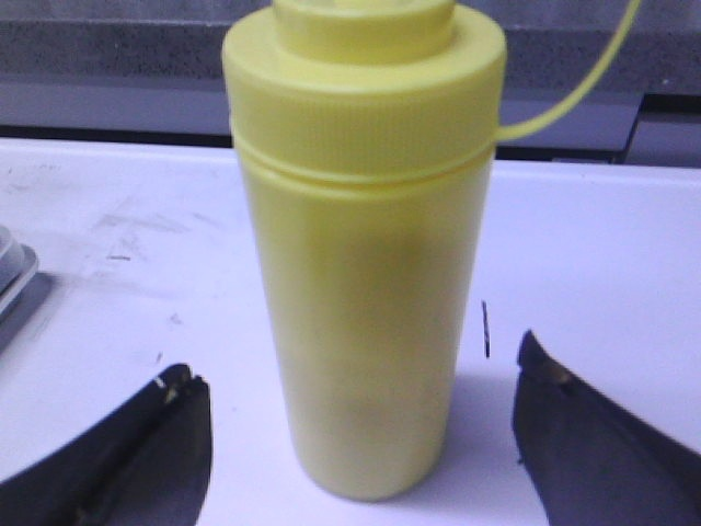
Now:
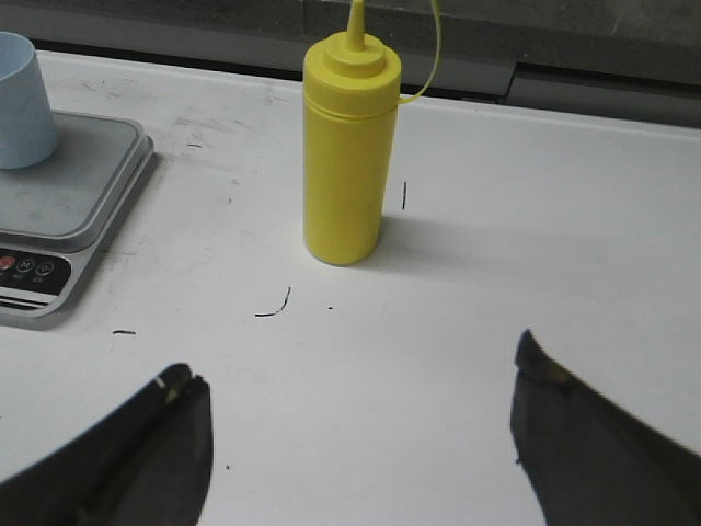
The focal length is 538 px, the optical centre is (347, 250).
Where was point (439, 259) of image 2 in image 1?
hidden
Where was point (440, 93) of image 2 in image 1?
[517, 154]
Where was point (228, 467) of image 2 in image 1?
out of view
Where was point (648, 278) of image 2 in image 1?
out of view
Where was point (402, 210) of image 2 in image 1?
[486, 361]
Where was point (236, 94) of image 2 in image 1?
[203, 175]
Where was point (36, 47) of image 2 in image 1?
out of view
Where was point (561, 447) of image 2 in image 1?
on the gripper
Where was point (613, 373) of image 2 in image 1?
out of view
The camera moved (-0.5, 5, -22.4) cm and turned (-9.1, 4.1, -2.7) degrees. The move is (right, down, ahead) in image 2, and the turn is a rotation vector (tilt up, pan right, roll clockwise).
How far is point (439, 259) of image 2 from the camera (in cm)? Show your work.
Match in image 1: hidden, so can't triangulate
Depth ≈ 44.9 cm
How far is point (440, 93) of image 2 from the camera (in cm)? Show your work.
Match in image 1: (517, 154)
Lens distortion: small
Corrected for the turn = (517, 154) rotated by (9.1, -4.1, 2.7) degrees = (488, 73)
Parallax in x = 488 - 440 = 48 px
Pixels from centre = 488 - 347 = 141 px
Depth = (focal length * move right - pixels from centre * move ahead) / parallax = (538 * (-0.5) - 141 * (-22.4)) / 48 = (-269 - (-3158.4)) / 48 = 2889.4 / 48 = 60.2 cm
